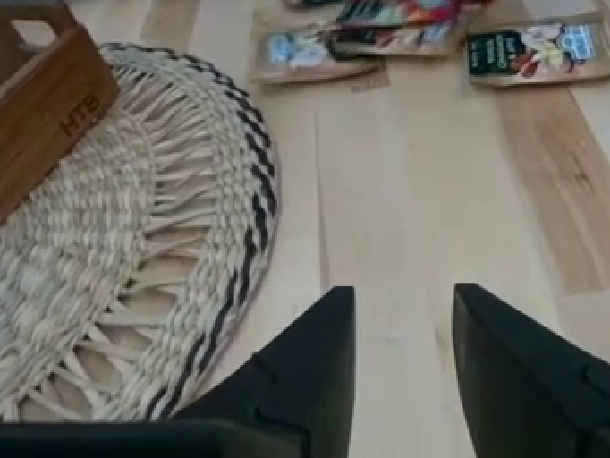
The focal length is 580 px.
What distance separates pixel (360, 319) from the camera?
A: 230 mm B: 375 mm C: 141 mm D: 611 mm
A
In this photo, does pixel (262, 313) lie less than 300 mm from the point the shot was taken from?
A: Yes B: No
A
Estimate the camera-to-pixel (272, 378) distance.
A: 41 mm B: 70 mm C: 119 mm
B
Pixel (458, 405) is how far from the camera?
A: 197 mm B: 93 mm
A
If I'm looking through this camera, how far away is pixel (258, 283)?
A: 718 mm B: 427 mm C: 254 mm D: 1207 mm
C
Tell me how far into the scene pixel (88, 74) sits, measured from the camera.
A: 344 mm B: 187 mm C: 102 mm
A
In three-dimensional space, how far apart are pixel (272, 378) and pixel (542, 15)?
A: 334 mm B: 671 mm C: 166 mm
A
